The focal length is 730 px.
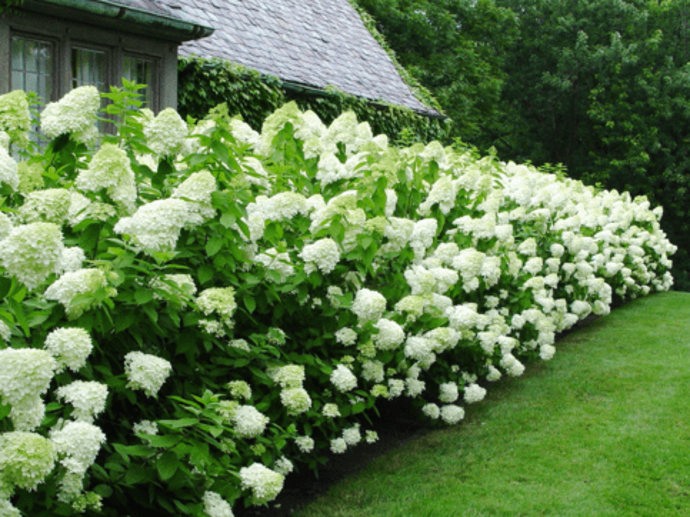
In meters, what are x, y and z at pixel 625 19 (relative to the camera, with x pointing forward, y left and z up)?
(25.98, -10.07, 8.61)

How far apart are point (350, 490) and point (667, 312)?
8048mm

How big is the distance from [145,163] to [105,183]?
0.89m

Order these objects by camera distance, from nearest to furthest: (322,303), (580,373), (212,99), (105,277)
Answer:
(105,277) < (322,303) < (580,373) < (212,99)

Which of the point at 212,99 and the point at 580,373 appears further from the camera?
the point at 212,99

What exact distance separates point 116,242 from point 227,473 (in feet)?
3.55

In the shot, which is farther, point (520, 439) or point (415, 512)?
point (520, 439)

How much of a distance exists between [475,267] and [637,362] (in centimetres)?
348

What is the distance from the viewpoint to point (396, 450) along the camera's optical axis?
4.91 m

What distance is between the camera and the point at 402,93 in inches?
551

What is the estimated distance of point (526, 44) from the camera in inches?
1091

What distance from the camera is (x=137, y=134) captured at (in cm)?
336

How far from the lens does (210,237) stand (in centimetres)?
319

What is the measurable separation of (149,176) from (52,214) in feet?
2.47

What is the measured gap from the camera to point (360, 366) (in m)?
4.19

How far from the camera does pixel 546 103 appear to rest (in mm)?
27590

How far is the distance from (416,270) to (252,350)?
1.50m

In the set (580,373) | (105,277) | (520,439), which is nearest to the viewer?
(105,277)

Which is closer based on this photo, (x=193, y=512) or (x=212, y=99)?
(x=193, y=512)

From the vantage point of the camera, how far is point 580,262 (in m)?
7.90

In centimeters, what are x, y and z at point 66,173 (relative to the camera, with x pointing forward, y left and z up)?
(347, 131, 40)

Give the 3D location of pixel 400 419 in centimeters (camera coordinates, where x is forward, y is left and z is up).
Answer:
(540, -41, -119)

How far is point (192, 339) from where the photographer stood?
307 centimetres
